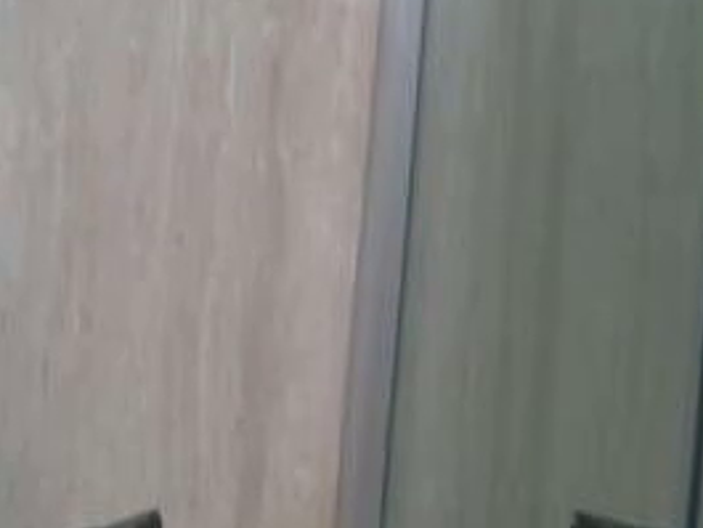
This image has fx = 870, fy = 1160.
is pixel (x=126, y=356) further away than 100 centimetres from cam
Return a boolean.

False

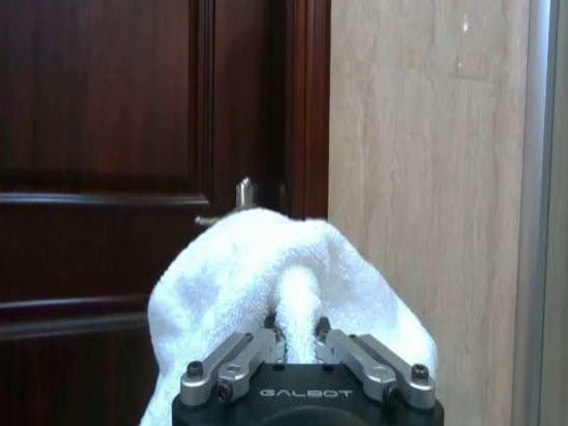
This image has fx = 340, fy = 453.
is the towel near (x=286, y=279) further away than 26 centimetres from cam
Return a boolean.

False

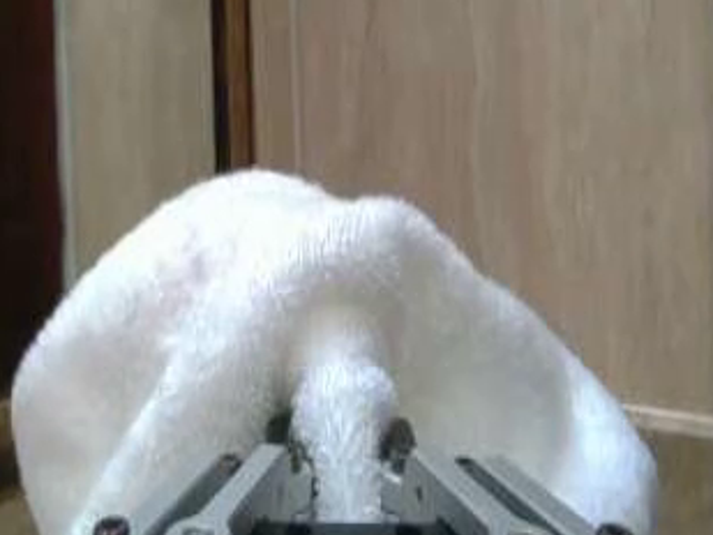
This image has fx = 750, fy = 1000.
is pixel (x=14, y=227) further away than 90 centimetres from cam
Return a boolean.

True

